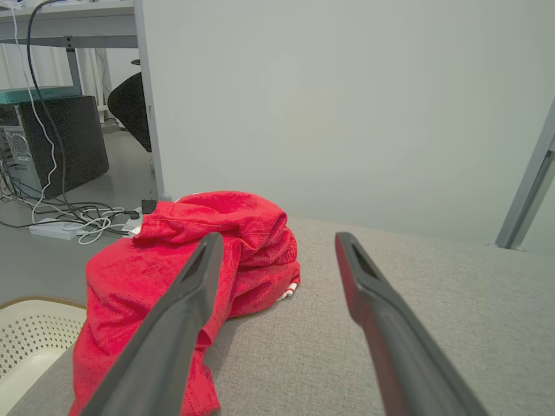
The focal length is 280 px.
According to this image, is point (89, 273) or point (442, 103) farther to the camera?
point (442, 103)

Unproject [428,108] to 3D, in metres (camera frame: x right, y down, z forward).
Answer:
(0.346, -0.228, 0.644)

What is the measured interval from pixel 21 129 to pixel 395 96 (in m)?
1.551

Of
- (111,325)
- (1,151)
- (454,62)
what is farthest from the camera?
(1,151)

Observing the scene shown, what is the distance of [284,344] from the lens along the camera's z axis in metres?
0.253

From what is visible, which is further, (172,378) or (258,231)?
(258,231)

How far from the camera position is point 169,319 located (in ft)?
0.226

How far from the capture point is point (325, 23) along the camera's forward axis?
63.6cm

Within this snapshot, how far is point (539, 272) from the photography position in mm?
370

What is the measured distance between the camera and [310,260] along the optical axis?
379 millimetres

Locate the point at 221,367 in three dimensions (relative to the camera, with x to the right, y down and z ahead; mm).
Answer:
(-48, 136, 235)

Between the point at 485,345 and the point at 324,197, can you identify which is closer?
the point at 485,345

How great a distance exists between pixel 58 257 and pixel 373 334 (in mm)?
1273

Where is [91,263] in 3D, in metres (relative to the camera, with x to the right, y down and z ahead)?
(-0.162, 0.049, 0.246)

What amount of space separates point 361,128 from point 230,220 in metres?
0.548

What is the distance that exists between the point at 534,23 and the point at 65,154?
1.895m

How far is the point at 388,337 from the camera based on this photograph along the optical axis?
67 millimetres

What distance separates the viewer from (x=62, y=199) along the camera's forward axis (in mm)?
1453

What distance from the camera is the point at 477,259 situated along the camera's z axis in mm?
401

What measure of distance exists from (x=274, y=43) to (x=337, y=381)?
0.703 meters

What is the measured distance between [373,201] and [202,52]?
0.585 meters

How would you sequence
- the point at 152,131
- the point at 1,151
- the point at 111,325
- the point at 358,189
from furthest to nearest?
the point at 1,151 > the point at 152,131 > the point at 358,189 > the point at 111,325

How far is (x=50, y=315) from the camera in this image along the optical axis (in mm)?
643
